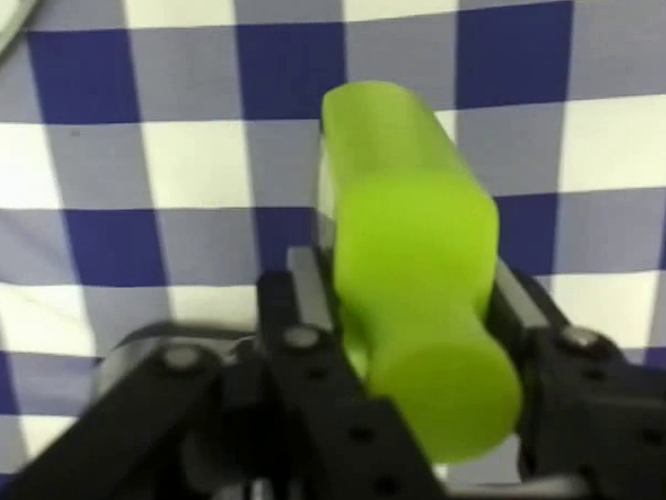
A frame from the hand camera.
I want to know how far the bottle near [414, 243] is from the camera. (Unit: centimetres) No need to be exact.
15cm
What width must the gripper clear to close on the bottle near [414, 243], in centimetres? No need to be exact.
3cm
